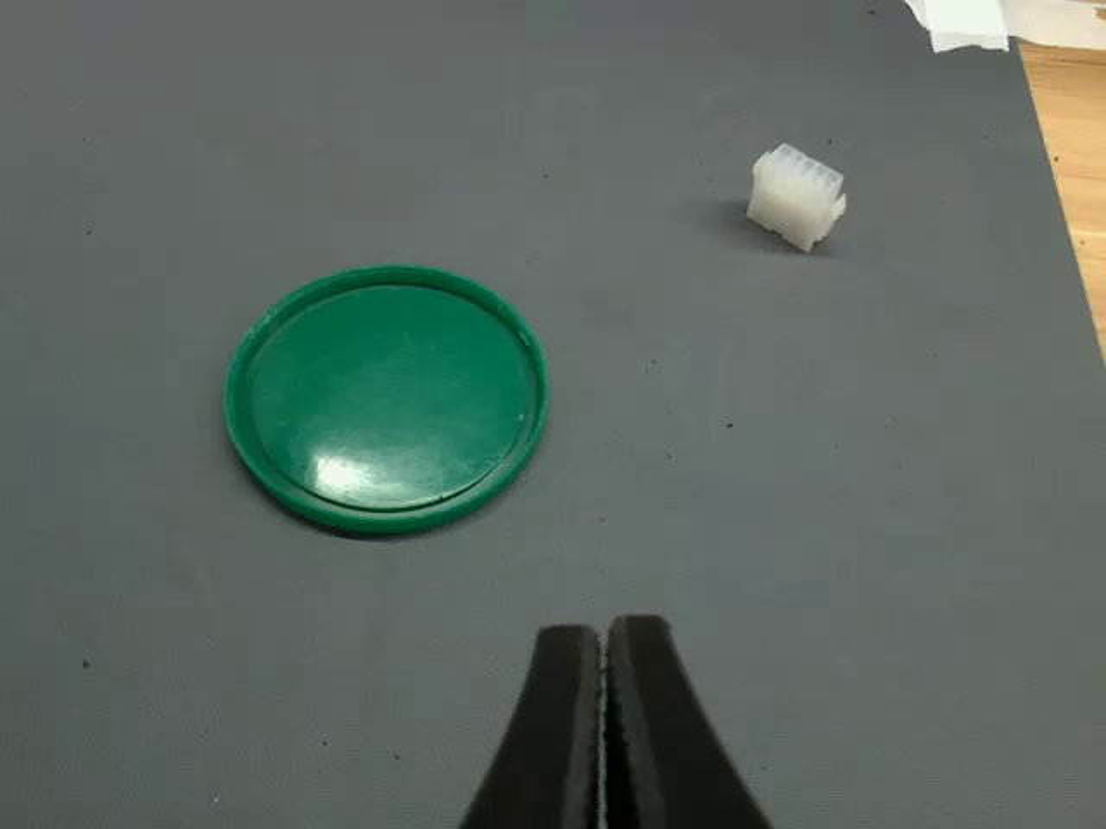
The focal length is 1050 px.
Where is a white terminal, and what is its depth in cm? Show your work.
Pixel: (799, 194)
Endpoints: (752, 171), (835, 220)
Apparent span = sqrt((835 - 752)**2 + (220 - 171)**2) = 96 px
Physical span ~ 3.1 cm
Distance from the camera = focal length * physical span / apparent span = 1050 * 3.1 / 96 = 33.9 cm
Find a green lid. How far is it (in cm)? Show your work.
Pixel: (387, 398)
Endpoints: (223, 400), (548, 400)
Apparent span = 548 - 223 = 325 px
Physical span ~ 8.7 cm
Distance from the camera = focal length * physical span / apparent span = 1050 * 8.7 / 325 = 28.1 cm
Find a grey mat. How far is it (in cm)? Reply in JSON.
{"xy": [832, 518], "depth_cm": 27.7}
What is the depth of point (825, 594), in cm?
26.4
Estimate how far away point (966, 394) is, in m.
0.303
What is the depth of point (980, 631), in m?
0.260
